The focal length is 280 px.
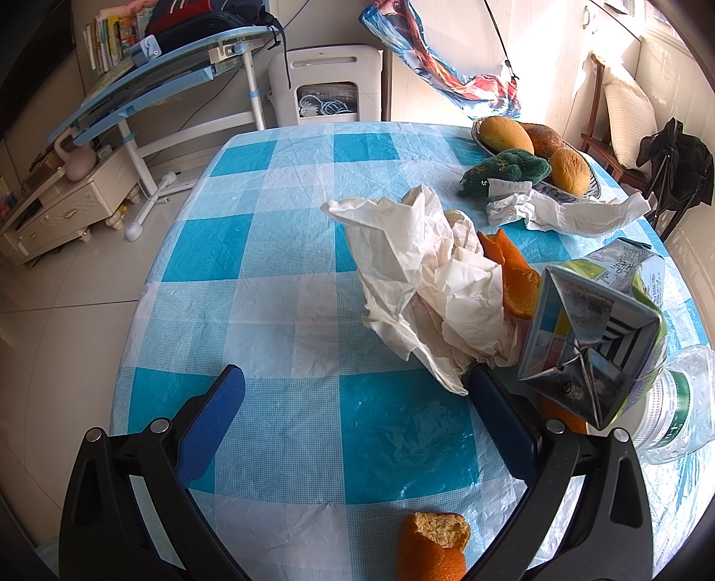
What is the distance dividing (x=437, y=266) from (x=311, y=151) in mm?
196

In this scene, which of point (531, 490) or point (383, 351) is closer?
point (531, 490)

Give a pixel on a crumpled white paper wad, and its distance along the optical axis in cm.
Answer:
[429,286], 8.0 cm

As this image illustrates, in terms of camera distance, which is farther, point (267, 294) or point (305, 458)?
point (267, 294)

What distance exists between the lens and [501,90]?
656mm

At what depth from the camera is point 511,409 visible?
0.07 m

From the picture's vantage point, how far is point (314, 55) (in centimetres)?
61.3

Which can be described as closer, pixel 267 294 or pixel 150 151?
pixel 267 294

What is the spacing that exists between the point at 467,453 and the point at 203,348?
132mm

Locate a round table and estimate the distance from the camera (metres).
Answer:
(286,286), 0.143 metres

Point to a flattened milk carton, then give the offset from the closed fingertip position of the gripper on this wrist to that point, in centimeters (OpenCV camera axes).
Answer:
(590, 340), offset (6.9, -2.0, -7.3)

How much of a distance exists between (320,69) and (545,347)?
93.2 centimetres

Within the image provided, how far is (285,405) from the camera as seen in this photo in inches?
4.23

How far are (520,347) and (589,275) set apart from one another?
56 mm

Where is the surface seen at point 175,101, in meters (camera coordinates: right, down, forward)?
(-0.773, -0.813, 0.777)

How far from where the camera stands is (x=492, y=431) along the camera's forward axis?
82mm

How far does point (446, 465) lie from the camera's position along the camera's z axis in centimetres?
9.1

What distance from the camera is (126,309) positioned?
2.160 feet

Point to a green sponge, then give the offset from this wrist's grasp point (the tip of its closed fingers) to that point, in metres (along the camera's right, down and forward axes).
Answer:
(505,172), offset (0.099, -0.112, 0.019)

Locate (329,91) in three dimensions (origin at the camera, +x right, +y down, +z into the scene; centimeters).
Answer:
(-8.8, -66.7, 74.4)

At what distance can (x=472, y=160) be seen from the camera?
0.717ft

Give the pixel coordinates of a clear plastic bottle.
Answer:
(675, 407)
